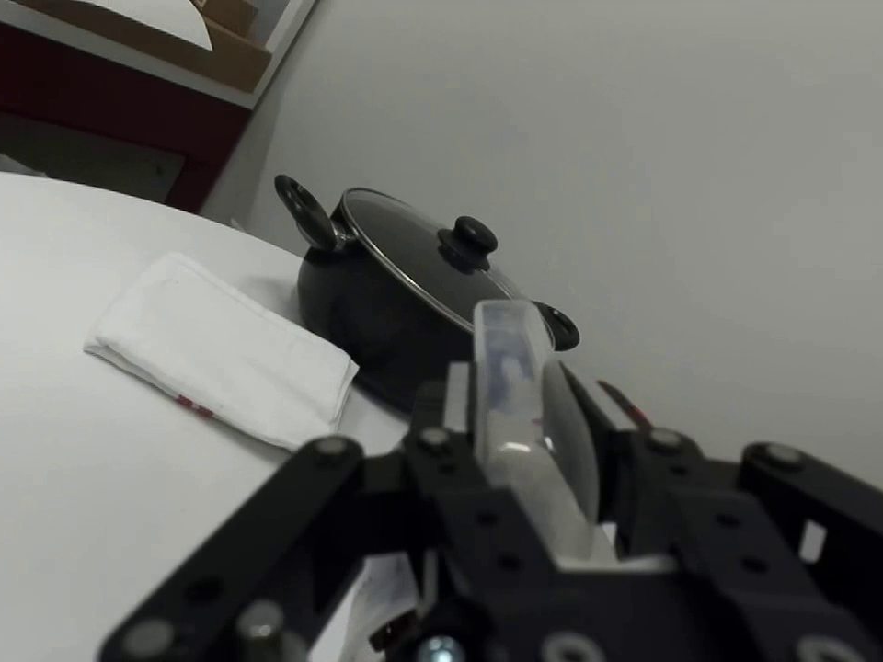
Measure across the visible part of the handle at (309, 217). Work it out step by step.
True span: about 7.5 cm
Edge pixels: (279, 174), (333, 251)
Span in the image = sqrt((333 - 279)^2 + (251 - 174)^2) = 94 px
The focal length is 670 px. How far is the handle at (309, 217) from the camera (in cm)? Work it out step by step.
Distance = focal length * true span / span in the image = 670 * 7.5 / 94 = 53.5 cm
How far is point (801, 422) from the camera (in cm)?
76.0
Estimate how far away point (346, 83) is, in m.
1.159
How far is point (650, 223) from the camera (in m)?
0.854
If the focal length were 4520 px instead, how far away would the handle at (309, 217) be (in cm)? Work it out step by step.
Distance = focal length * true span / span in the image = 4520 * 7.5 / 94 = 360.6 cm
